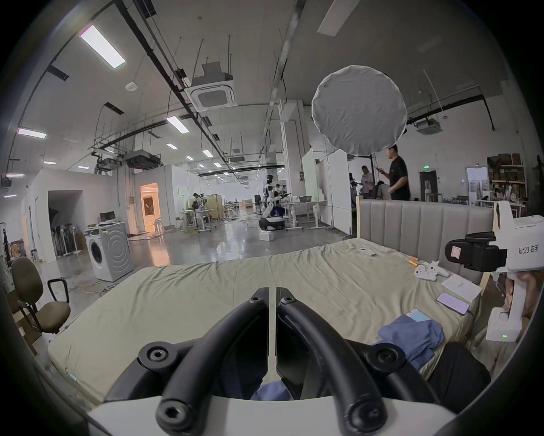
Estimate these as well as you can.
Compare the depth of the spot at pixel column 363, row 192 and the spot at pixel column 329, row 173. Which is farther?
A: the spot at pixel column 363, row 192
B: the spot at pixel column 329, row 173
A
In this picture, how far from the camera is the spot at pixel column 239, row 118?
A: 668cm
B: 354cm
A
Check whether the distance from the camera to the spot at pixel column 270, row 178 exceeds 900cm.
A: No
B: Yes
A
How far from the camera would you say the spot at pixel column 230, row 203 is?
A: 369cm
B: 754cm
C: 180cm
B
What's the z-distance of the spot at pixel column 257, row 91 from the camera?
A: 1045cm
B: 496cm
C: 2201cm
B
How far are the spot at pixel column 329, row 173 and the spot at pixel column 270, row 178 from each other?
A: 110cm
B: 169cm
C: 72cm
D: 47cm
B
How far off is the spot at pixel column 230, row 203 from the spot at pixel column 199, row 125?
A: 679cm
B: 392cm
B
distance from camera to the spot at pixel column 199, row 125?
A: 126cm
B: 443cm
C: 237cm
B
